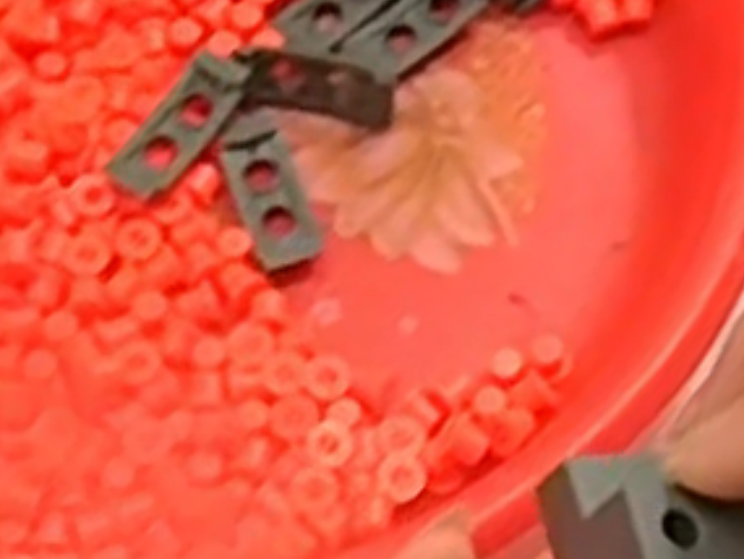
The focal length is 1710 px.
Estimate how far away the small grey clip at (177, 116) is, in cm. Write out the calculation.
Edge pixels: (237, 63), (129, 194)
Actual span ≈ 3.5 cm
Apparent span = √((237 − 129)² + (194 − 63)²) = 170 px
Distance from the camera = focal length × actual span / apparent span = 1710 × 3.5 / 170 = 35.2 cm
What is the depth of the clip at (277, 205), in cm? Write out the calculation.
Edge pixels: (250, 116), (309, 263)
Actual span ≈ 3.2 cm
Apparent span = √((309 − 250)² + (263 − 116)²) = 158 px
Distance from the camera = focal length × actual span / apparent span = 1710 × 3.2 / 158 = 34.6 cm
